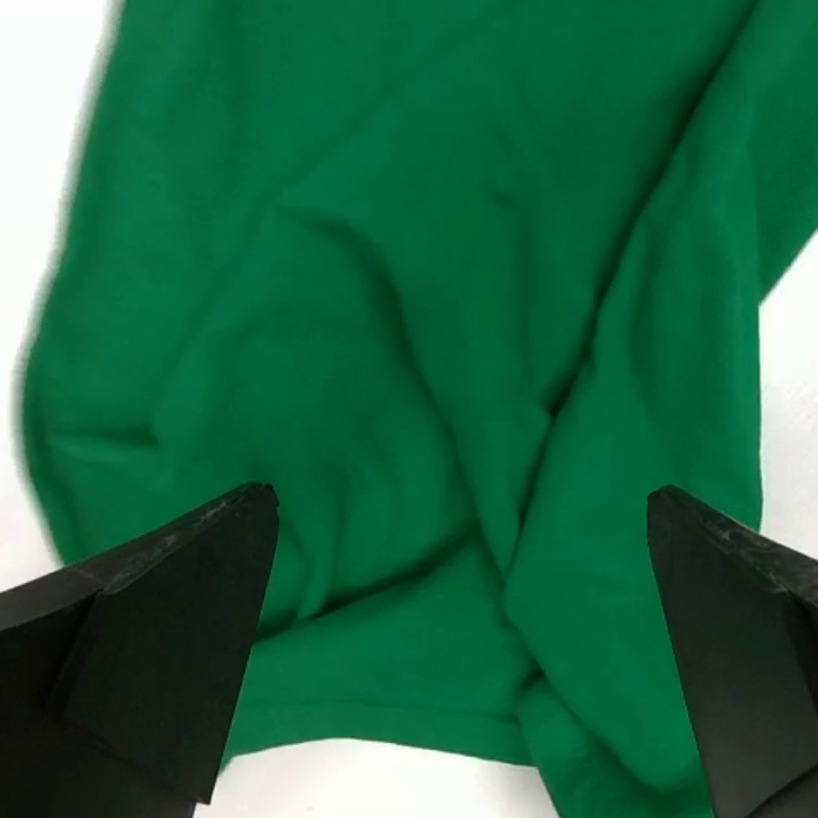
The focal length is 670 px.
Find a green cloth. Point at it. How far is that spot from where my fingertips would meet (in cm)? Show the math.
Where the fingertips would meet: pixel (462, 491), depth ≈ 14.9 cm
Green cloth: pixel (421, 264), depth ≈ 22.4 cm
Ahead = object depth - fingertip depth = 22.4 - 14.9 = 7.5 cm
Right of the fingertips ≈ -1.7 cm
Down from the fingertips ≈ -6.8 cm
Distance = √(ahead² + right² + down²) = √(7.5² + (-1.7)² + (-6.8)²) = 10.3 cm
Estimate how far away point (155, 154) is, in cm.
21.0
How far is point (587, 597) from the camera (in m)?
0.24
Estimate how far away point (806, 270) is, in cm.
25.0
